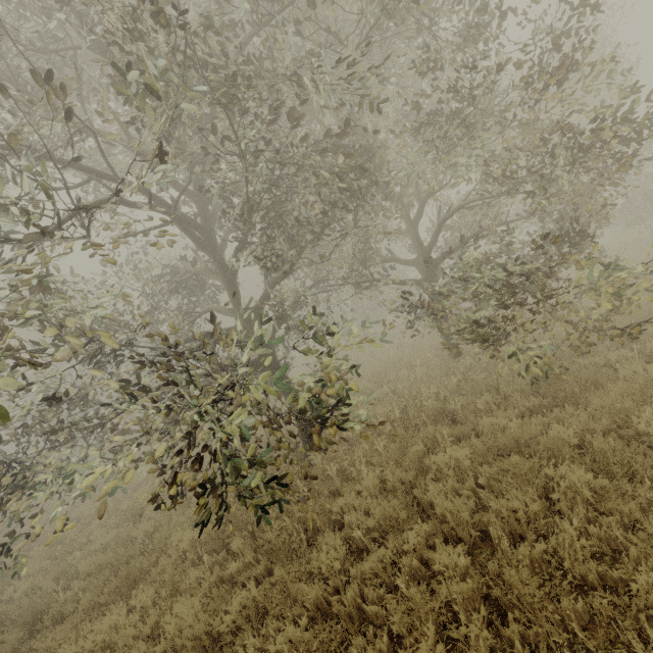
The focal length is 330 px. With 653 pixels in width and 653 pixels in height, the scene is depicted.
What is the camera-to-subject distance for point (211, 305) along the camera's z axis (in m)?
9.83

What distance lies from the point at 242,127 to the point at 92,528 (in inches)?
496

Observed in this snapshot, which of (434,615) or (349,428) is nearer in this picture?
(434,615)

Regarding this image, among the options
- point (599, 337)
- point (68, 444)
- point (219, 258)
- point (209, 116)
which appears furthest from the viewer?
point (219, 258)

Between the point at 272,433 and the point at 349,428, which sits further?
the point at 349,428

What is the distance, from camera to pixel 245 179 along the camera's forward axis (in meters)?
6.51

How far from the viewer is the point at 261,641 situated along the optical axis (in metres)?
4.12

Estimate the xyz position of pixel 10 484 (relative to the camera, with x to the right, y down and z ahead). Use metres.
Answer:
(-6.49, 3.24, 6.71)

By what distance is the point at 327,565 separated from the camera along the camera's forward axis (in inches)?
185

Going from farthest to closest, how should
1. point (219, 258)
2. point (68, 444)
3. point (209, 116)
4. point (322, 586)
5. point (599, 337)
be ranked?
point (219, 258) > point (209, 116) > point (68, 444) > point (599, 337) > point (322, 586)

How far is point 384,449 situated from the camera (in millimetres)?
7156

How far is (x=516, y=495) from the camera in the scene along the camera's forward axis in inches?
168

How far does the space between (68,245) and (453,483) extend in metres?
5.92

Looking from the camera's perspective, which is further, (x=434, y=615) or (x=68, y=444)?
(x=68, y=444)

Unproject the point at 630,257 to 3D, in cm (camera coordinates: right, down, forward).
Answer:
(1282, -291, 1379)

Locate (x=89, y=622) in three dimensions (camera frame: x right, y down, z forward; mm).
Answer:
(-4618, 5770, 6355)

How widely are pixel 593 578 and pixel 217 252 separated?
9219mm

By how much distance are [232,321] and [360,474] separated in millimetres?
32809

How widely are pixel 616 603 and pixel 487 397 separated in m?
4.54

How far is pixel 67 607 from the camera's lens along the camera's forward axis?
6.56 meters

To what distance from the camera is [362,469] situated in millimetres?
6445

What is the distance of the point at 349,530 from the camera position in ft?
17.4

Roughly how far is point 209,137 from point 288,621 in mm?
10106
